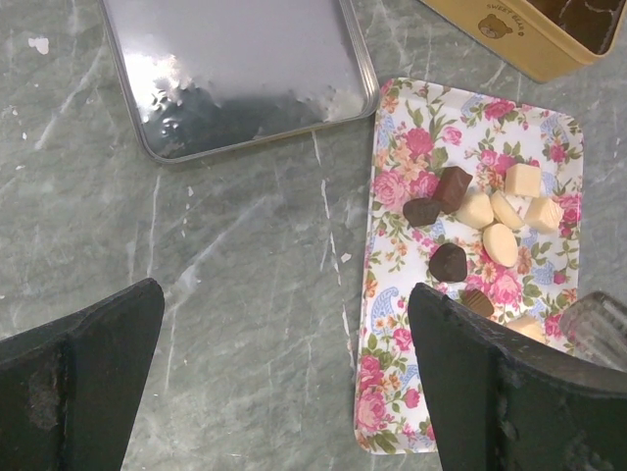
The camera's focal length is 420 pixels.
Q1. If I widen the canvas only on the side opposite where the silver lid lies relative to the gripper, do I extend the left or right edge?
A1. right

Q2. Suppose two copies of the gold compartment box seen at (533, 34) slid sideways at the same speed in opposite directions. Which way, right or left, is the one that exits the photo first going?
A2. right

